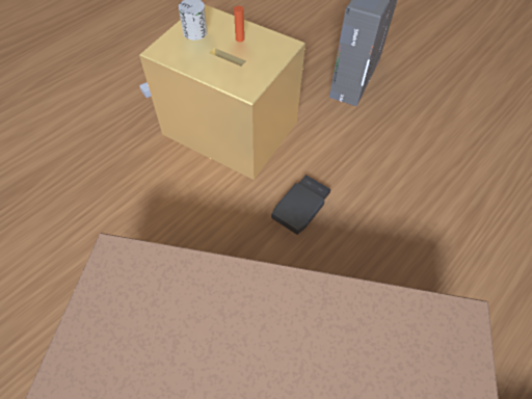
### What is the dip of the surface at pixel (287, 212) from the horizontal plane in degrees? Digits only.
2

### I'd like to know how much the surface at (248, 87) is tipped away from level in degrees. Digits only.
0

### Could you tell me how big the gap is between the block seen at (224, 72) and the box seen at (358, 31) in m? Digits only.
0.036

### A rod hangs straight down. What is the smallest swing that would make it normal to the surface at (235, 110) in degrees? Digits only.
90

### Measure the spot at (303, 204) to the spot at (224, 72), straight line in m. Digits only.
0.091

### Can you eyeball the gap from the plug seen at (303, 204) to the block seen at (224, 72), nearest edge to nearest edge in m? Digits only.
0.025

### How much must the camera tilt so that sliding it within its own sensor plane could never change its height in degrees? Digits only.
33

